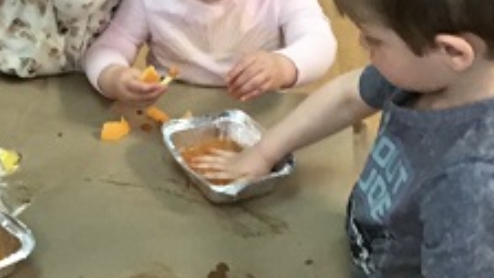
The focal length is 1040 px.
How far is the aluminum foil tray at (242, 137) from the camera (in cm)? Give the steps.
Edge pixels: (189, 116), (261, 195)
Real size ≈ 13.1 cm
Apparent size = √((261 − 189)² + (195 − 116)²) = 107 px
Depth = focal length × real size / apparent size = 1040 × 13.1 / 107 = 127.3 cm
